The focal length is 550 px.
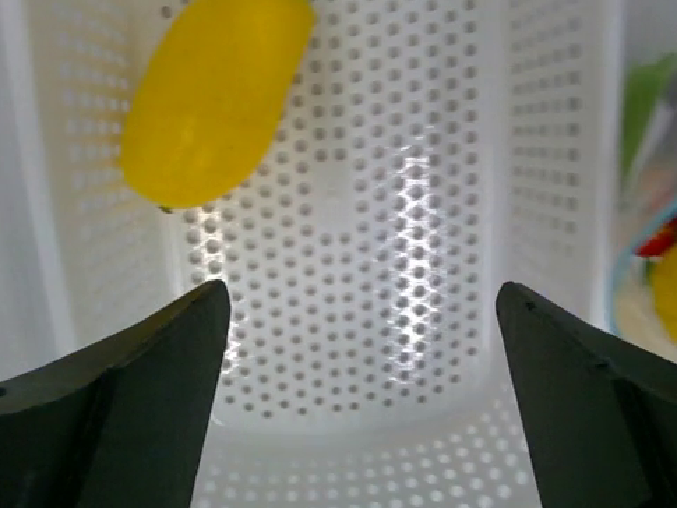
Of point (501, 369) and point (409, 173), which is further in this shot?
point (501, 369)

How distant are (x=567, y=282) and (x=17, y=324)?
0.981ft

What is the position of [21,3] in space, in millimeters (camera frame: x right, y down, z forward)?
(-115, -91, 200)

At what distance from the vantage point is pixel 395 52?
287 mm

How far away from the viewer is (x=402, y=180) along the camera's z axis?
0.305 meters

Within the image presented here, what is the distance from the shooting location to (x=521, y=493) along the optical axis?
28.0cm

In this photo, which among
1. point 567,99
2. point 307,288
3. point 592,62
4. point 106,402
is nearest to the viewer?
point 106,402

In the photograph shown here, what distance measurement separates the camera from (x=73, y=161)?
0.766 feet

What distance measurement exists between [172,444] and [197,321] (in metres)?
0.027

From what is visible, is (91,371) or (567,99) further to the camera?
(567,99)

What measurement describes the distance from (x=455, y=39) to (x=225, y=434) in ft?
0.870

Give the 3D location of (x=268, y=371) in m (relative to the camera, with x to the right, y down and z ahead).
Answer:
(-0.041, 0.070, 0.331)

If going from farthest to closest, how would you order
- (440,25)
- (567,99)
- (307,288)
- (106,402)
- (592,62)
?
(307,288), (440,25), (567,99), (592,62), (106,402)

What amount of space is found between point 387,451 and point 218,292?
227mm

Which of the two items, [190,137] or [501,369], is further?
[501,369]

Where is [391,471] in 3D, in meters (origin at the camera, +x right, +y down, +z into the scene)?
(0.032, 0.127, 0.324)

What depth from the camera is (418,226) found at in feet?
1.024

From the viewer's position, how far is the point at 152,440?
0.102m

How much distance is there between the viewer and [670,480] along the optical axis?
6.7 cm

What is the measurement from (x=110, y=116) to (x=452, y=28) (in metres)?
0.180

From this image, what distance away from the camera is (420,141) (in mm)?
300

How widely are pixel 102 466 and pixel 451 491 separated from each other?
25.9cm

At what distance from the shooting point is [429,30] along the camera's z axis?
11.20 inches
